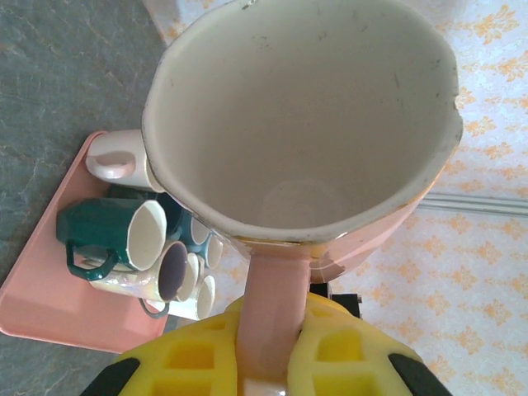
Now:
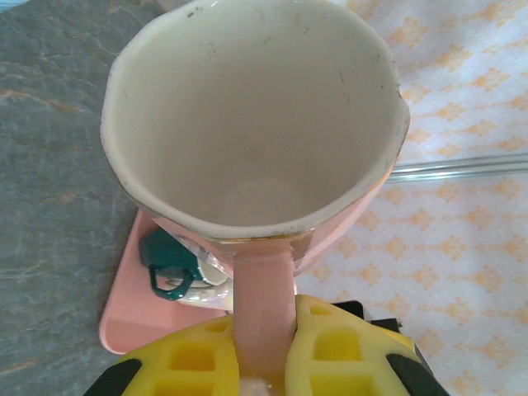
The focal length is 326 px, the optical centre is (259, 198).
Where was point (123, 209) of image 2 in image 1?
[45, 175]
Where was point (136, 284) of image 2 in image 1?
[46, 259]
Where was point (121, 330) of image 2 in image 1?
[19, 309]
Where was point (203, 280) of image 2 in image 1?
[128, 263]
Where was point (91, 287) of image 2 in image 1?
out of view
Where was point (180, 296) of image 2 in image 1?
[99, 277]
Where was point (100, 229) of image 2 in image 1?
[14, 192]
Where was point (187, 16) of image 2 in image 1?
moved
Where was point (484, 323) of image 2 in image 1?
hidden
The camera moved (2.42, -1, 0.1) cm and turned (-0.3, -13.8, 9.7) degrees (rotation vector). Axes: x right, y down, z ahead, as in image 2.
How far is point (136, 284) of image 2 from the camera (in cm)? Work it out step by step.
Match in image 1: (46, 259)
Lens distortion: small
Without the rotation = (46, 259) rotated by (0.3, 13.8, -9.7) degrees = (155, 276)
Parallax in x = 155 - 136 = 19 px
Pixels from centre = 155 - 259 = -104 px
Depth = (focal length * move right - pixels from centre * move ahead) / parallax = (326 * 2.42 - (-104) * 0.1) / 19 = (788.92 - (-10.4)) / 19 = 799.32 / 19 = 42.1 cm
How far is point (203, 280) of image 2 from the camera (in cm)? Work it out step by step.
Match in image 1: (128, 263)
Lens distortion: small
Without the rotation = (128, 263) rotated by (0.3, 13.8, -9.7) degrees = (224, 271)
Parallax in x = 224 - 203 = 21 px
Pixels from centre = 224 - 259 = -35 px
Depth = (focal length * move right - pixels from centre * move ahead) / parallax = (326 * 2.42 - (-35) * 0.1) / 21 = (788.92 - (-3.5)) / 21 = 792.42 / 21 = 37.7 cm
